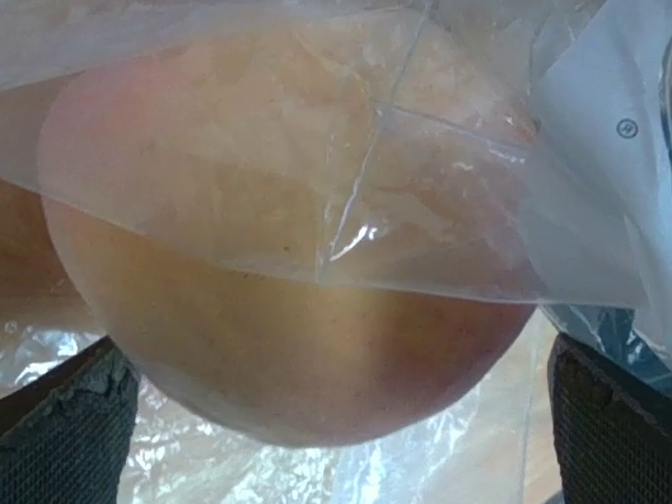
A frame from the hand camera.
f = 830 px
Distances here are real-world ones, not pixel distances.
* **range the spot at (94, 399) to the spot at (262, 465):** 9.2 centimetres
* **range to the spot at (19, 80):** 12.7 centimetres
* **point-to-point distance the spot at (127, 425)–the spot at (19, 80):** 6.0 centimetres
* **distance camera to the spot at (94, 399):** 12.3 centimetres
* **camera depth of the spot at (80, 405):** 11.7 centimetres
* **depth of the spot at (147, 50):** 11.3 centimetres
